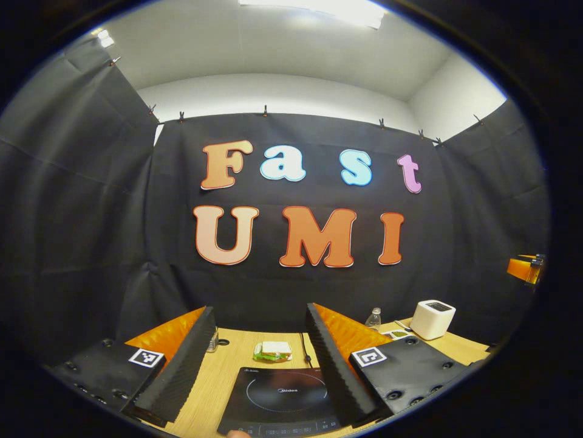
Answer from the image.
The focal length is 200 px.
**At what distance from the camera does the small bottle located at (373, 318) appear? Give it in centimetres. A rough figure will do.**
58 cm

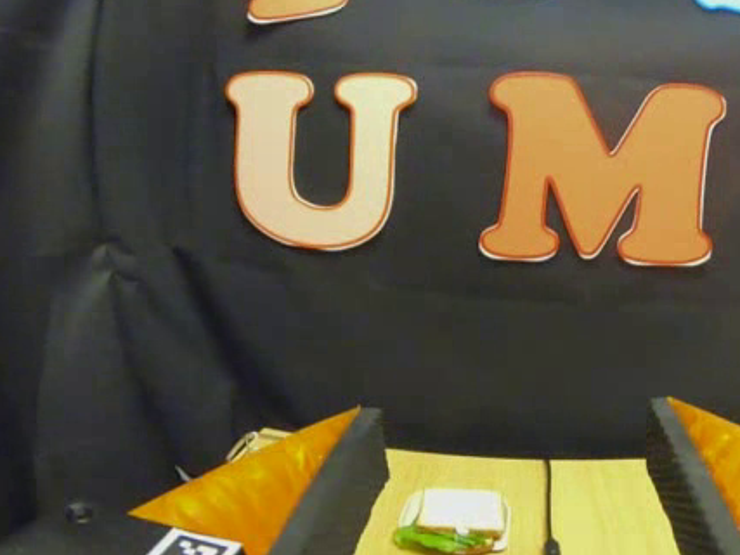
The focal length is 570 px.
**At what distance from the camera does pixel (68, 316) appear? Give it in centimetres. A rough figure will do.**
91 cm

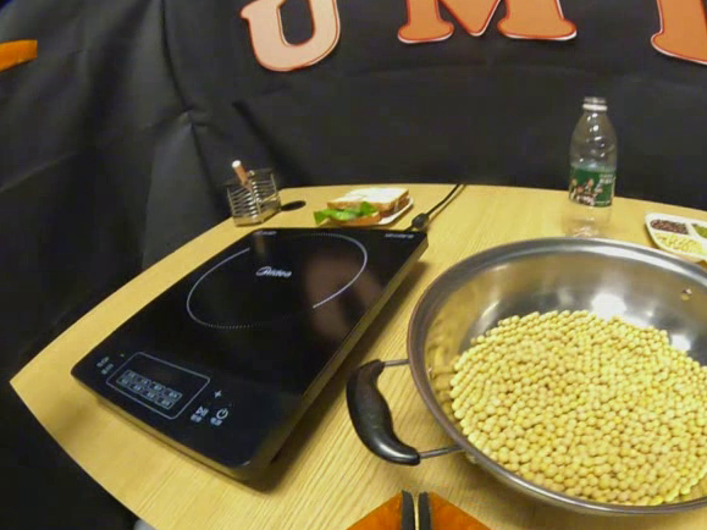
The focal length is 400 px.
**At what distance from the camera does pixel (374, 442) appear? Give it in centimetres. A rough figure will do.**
17 cm

